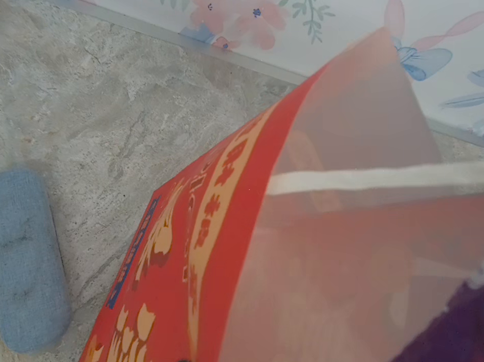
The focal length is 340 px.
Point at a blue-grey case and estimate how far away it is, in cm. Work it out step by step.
Pixel: (22, 260)
Edges: (5, 171), (41, 350)
Apparent size = √((41 - 5)² + (350 - 171)²) = 183 px
Actual size ≈ 15.9 cm
Depth = focal length × actual size / apparent size = 340 × 15.9 / 183 = 29.5 cm
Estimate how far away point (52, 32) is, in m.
0.447
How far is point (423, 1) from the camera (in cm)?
45.7
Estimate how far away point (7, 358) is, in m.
0.305
